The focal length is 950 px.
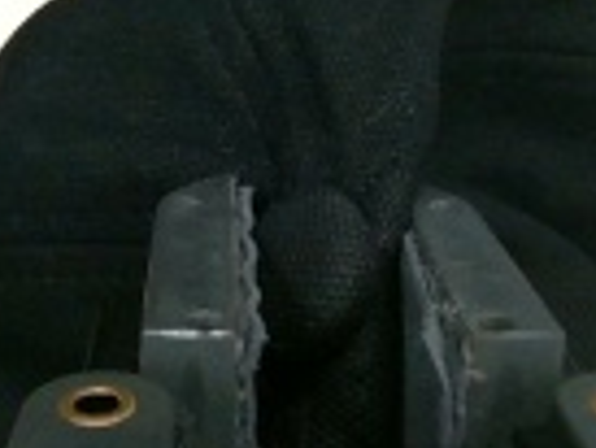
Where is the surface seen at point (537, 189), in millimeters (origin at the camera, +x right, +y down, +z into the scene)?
(42, -6, 171)

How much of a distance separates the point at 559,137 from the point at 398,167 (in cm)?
7.5

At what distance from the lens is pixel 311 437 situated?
0.320 ft

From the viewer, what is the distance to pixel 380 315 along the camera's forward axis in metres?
0.103

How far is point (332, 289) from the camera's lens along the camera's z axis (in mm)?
99

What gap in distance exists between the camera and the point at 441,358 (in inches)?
3.37

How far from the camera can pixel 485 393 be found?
8.1cm

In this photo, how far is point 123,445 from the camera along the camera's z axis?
67mm

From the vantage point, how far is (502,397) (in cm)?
8.1

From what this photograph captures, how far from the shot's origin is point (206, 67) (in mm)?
125

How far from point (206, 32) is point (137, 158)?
19mm

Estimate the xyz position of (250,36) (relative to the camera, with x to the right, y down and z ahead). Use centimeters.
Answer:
(-0.6, -2.5, 12.4)

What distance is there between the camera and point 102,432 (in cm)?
6.8

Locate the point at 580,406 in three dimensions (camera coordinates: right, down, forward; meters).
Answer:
(0.021, 0.014, 0.073)
